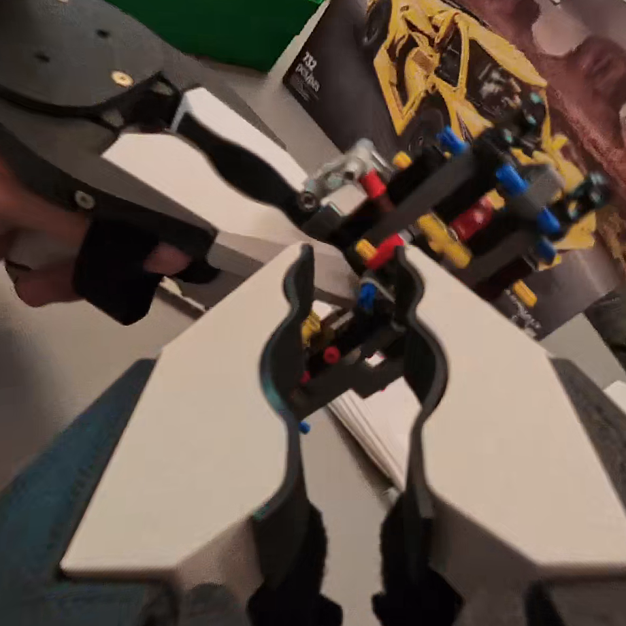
**Figure out whether pixel (452, 12) or pixel (221, 467) is nearer the camera.**
pixel (221, 467)

**How do pixel (359, 299) and pixel (512, 42) compare, which is closer to the camera?**
pixel (359, 299)

**What's the camera's distance to pixel (333, 568)? Report lengths in millimetres.**
299

**Q: distance between pixel (452, 12) and pixel (367, 612)? Report lengths in millimetres.**
465

**How far away does pixel (367, 612) sit from the point where this was shot? Report lengths in millimetres.**
295

**does the camera sit more than 100 mm from pixel (203, 274)**
Yes.

